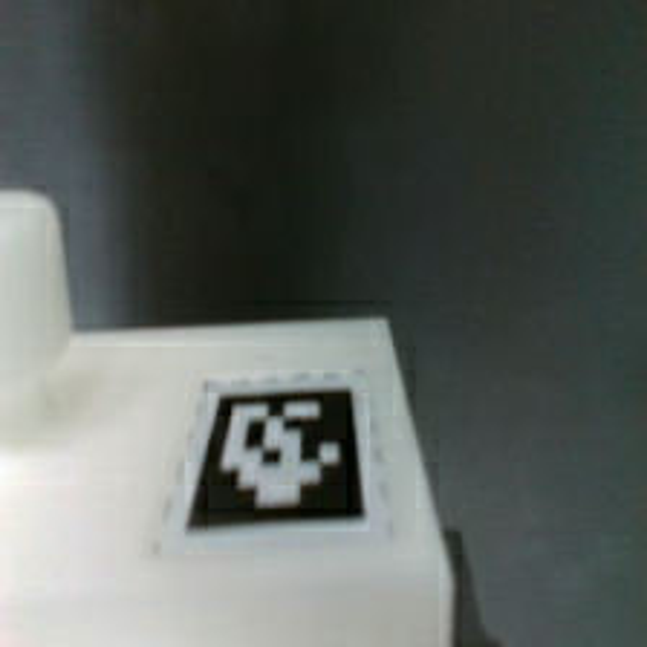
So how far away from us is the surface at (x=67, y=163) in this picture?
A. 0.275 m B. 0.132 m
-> B. 0.132 m
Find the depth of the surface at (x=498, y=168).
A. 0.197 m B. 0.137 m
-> B. 0.137 m
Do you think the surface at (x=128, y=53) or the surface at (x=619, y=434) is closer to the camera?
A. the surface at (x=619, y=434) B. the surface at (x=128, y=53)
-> B. the surface at (x=128, y=53)
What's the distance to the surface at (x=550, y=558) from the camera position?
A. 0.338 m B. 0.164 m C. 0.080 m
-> B. 0.164 m
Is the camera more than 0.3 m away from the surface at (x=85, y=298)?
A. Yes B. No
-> B. No
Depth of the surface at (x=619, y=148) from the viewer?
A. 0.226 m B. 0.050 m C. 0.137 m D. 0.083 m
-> C. 0.137 m
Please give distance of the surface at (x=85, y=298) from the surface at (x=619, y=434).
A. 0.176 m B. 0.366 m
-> A. 0.176 m
